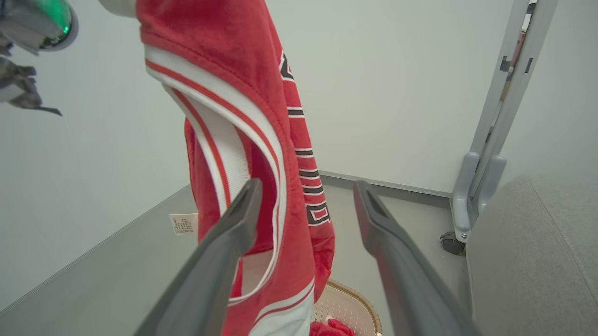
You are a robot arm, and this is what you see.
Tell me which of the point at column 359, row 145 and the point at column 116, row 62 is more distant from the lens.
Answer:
My answer is the point at column 359, row 145.
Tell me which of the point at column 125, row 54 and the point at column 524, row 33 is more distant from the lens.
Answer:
My answer is the point at column 125, row 54.
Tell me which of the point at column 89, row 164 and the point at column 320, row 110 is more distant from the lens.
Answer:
My answer is the point at column 320, row 110.
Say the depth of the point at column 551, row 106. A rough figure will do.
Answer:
It's about 0.54 m away.
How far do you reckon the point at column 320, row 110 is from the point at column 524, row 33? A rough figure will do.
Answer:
~0.56 m
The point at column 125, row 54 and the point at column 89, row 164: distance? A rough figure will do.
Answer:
Around 0.32 m, point to point.
